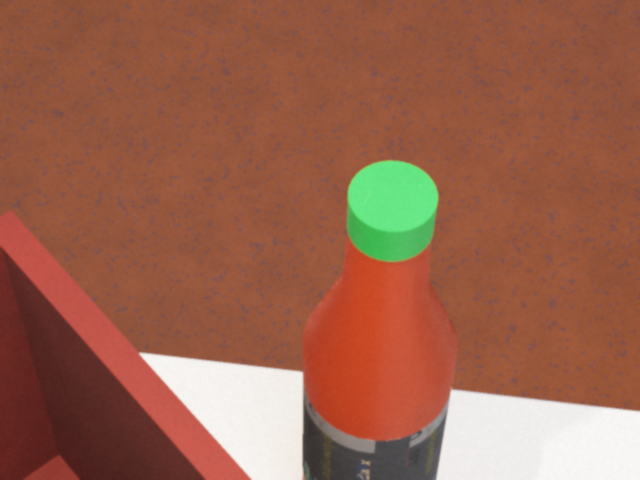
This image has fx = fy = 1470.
Input: How far off is the bottle seen at <380, 341> from whoever took this picture?
Output: It's roughly 53cm from the lens.
Input: What's the straight distance from the spot at pixel <458, 430> over to the bottle seen at <380, 341>?
Output: Just about 18cm.
Input: What depth does the camera see the spot at pixel <417, 421> at?
Output: About 57cm from the camera.
Input: How far off is the spot at pixel <123, 416> from whoever took this picture?
Output: About 54cm from the camera.
